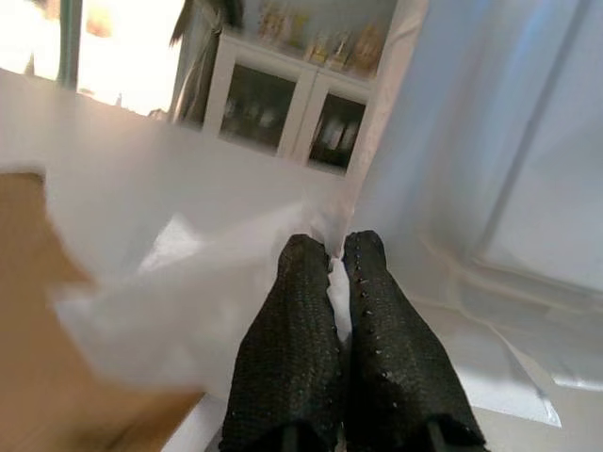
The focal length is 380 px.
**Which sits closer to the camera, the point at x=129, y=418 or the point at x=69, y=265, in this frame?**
point at x=129, y=418

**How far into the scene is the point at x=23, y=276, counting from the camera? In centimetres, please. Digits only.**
19.8

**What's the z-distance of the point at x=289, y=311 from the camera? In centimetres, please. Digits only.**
6.2

